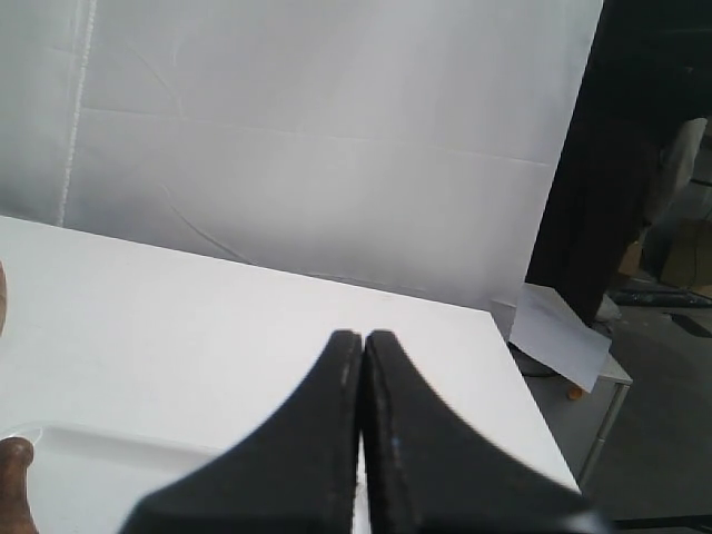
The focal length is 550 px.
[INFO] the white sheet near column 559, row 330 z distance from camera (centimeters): 107.1
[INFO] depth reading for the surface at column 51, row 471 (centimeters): 35.1
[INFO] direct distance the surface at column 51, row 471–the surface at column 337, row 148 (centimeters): 52.0
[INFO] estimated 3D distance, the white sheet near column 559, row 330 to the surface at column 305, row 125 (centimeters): 65.4
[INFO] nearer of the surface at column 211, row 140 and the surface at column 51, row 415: surface at column 51, row 415
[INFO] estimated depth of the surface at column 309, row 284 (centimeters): 70.5
